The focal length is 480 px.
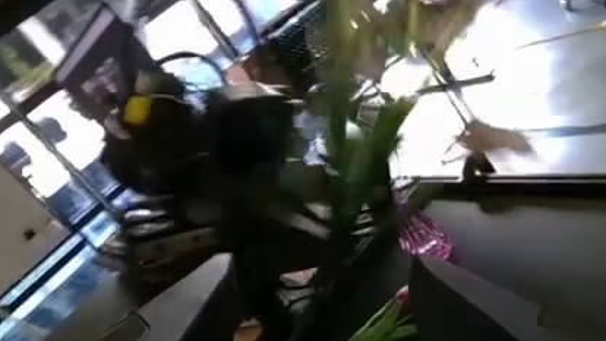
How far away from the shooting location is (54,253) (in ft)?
9.725

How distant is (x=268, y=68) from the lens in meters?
2.613

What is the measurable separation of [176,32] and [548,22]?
2861 millimetres

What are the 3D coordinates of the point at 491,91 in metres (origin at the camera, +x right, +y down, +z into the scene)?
(1.262, -0.529, 3.258)

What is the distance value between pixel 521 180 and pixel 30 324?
119.58 inches

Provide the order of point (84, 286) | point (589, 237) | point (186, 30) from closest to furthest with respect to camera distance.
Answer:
point (589, 237), point (84, 286), point (186, 30)

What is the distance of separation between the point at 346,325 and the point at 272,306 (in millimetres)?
128

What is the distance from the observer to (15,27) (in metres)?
3.314

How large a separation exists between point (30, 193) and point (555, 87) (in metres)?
3.254

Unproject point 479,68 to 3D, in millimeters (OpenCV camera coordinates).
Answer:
(1321, -766, 3643)

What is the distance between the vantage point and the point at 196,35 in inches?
158.86

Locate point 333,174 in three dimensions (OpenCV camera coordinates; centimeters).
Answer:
(2.0, 0.3, 32.4)

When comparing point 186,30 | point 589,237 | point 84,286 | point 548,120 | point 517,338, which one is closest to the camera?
point 517,338

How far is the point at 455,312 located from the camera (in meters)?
0.083

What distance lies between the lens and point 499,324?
0.235ft

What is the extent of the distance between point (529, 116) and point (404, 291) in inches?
92.91

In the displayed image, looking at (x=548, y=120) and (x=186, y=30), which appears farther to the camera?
(x=186, y=30)

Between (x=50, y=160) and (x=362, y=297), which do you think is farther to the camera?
(x=50, y=160)

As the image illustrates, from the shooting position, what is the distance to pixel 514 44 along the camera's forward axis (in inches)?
142.51

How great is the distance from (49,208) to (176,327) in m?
3.383

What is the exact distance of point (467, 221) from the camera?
76.5cm

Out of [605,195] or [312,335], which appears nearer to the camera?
[605,195]

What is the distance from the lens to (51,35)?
135.60 inches
